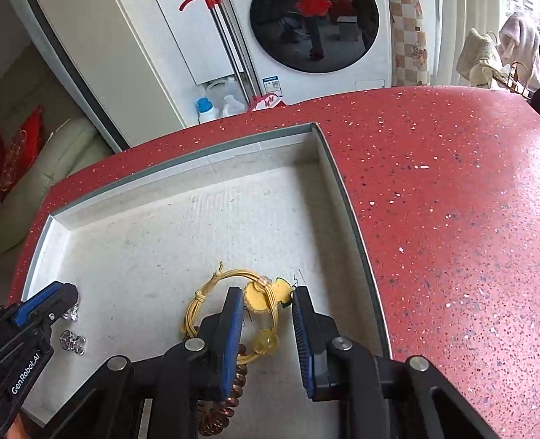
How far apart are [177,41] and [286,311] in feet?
3.717

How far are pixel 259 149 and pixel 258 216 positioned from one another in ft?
0.170

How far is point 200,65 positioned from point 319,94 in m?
0.539

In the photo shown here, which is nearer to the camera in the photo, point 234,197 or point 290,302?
point 290,302

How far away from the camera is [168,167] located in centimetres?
19.5

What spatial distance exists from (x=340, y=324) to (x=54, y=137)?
1.080m

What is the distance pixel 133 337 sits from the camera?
0.485ft

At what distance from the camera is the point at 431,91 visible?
0.228 m

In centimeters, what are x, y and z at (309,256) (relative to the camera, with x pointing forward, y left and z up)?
(15.4, -2.4, -2.2)

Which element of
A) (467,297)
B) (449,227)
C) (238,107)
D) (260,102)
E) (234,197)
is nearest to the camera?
(467,297)

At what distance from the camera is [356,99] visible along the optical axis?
0.244m

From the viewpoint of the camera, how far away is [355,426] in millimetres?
41

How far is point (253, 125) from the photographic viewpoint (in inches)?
10.18

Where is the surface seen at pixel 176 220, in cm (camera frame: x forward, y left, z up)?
(19.9, 7.4, -0.1)

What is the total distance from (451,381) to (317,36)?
1090 millimetres

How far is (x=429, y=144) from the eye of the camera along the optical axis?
0.187m

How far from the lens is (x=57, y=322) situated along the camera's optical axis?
170 mm

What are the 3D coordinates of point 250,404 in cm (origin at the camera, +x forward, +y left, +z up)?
(11.1, 1.0, -9.7)

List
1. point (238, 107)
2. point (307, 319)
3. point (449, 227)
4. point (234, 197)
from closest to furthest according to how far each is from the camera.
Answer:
point (307, 319) < point (449, 227) < point (234, 197) < point (238, 107)

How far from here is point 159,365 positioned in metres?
0.066

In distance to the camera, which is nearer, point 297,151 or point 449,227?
point 449,227

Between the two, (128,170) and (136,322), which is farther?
(128,170)

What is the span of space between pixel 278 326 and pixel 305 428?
0.193 ft
